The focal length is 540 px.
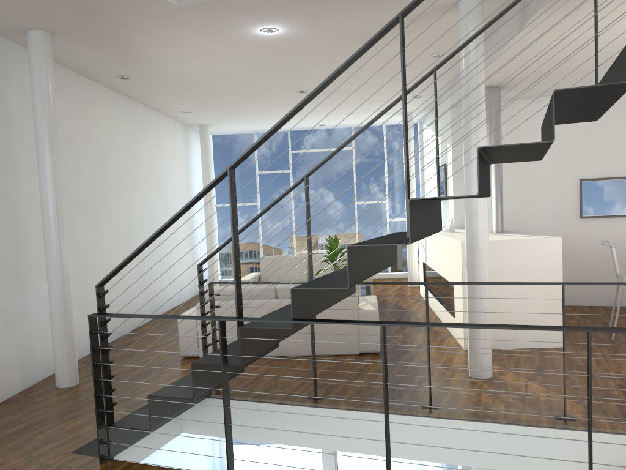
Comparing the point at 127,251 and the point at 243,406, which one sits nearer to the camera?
the point at 243,406

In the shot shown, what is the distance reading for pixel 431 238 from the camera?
5692 mm

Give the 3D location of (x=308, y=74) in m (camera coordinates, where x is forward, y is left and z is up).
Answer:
(5.10, 0.04, 1.64)

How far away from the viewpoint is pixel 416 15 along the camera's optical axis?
11.9ft

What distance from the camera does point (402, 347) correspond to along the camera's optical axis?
4358mm

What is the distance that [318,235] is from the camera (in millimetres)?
8685

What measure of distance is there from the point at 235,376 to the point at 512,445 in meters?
1.58

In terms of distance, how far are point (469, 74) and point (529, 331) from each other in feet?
6.58

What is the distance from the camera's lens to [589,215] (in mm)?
5670

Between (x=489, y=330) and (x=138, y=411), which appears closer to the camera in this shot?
(x=138, y=411)

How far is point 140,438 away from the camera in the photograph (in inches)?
110

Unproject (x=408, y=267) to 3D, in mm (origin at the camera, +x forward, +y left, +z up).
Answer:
(7597, -1341, -251)

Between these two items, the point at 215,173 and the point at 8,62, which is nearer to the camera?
the point at 8,62

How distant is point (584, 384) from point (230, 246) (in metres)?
6.32

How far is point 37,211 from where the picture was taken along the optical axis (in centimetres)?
398

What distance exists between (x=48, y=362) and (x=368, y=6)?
3.38 m

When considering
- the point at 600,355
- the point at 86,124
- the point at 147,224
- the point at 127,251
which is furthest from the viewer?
the point at 147,224

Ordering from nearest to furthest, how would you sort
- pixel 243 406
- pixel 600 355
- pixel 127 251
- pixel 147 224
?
pixel 243 406
pixel 600 355
pixel 127 251
pixel 147 224

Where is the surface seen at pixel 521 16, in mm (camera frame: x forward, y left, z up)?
(3363, -1295, 1440)

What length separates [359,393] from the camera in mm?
3343

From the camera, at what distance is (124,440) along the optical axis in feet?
8.80

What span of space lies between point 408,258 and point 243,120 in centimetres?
297

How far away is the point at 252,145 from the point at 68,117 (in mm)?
2963
